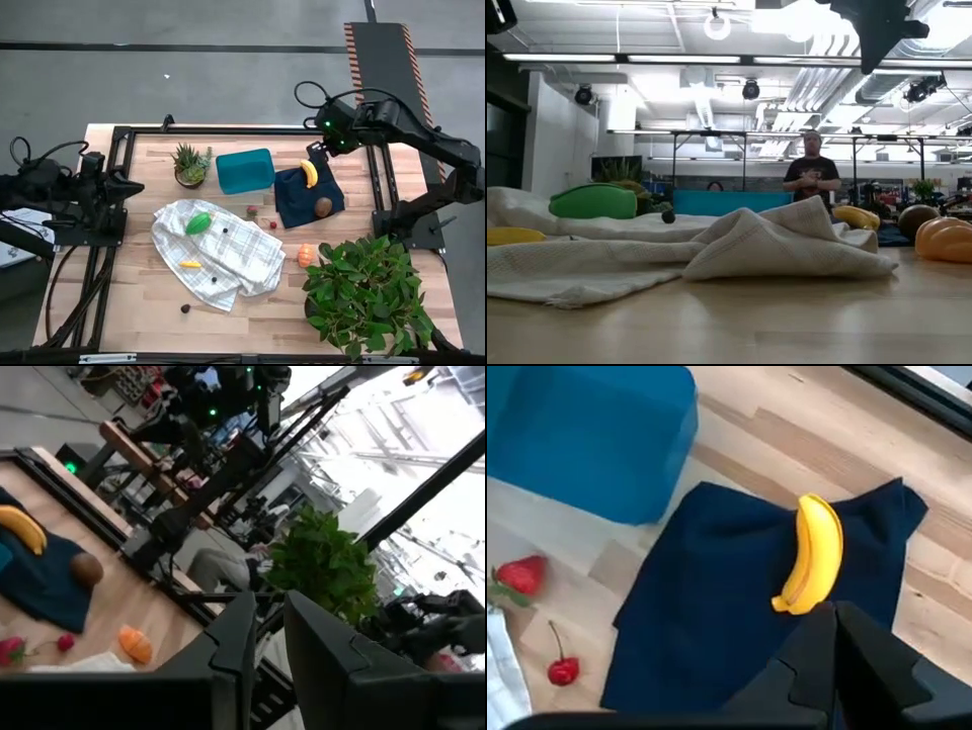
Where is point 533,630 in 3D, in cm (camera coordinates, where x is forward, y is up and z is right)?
(39.4, -6.9, -16.1)

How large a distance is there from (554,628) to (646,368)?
227 millimetres

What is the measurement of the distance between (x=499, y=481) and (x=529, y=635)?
0.442 ft

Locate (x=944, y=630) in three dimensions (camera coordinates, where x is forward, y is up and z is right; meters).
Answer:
(0.356, -0.071, 0.186)

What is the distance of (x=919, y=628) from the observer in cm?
35.8

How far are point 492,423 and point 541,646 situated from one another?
0.644ft

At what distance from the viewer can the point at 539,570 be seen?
387mm

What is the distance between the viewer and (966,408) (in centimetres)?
35.7

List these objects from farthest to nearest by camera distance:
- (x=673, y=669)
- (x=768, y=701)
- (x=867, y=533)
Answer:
(x=673, y=669) > (x=867, y=533) > (x=768, y=701)

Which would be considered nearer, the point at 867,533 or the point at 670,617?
the point at 867,533

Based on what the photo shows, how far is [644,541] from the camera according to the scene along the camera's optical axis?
1.287 ft

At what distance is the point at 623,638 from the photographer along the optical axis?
0.379 metres

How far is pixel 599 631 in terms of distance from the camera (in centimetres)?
38.9

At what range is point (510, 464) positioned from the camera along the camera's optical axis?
408 mm

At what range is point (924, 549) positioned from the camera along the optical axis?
36.4 centimetres

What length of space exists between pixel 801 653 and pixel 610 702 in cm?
33.8

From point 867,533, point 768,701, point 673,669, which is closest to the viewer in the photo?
point 768,701

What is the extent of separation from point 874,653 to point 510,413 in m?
0.423

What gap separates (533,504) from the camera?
40.4 centimetres

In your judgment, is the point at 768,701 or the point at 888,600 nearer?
the point at 768,701

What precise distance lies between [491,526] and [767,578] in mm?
240

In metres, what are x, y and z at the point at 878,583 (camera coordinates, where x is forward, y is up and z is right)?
(0.356, -0.030, 0.126)
